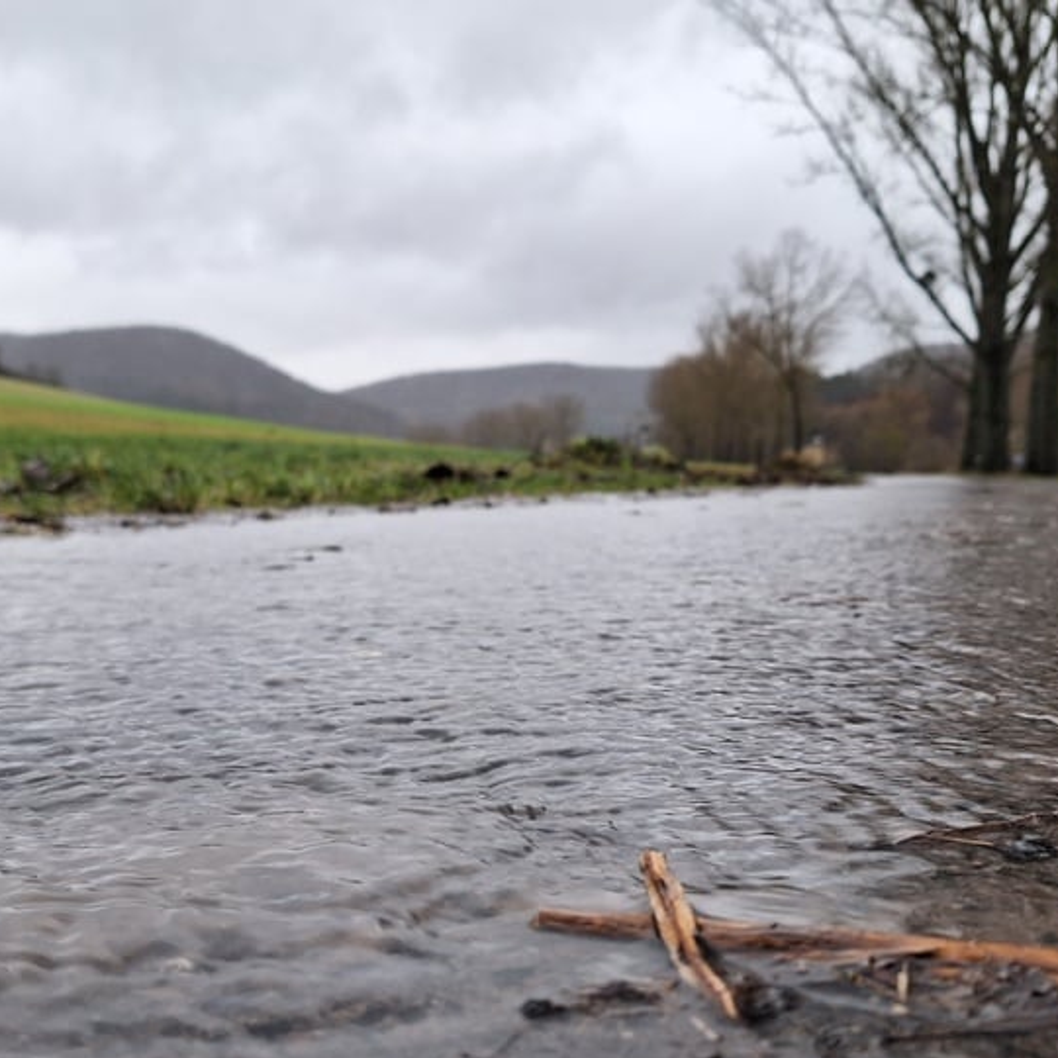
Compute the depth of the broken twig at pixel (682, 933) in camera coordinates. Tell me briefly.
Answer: Looks like 13.2 inches.
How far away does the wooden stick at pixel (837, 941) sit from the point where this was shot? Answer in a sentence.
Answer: The depth is 12.9 inches.
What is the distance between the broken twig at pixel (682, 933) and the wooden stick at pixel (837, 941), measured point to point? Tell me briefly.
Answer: Somewhere around 1.5 inches.
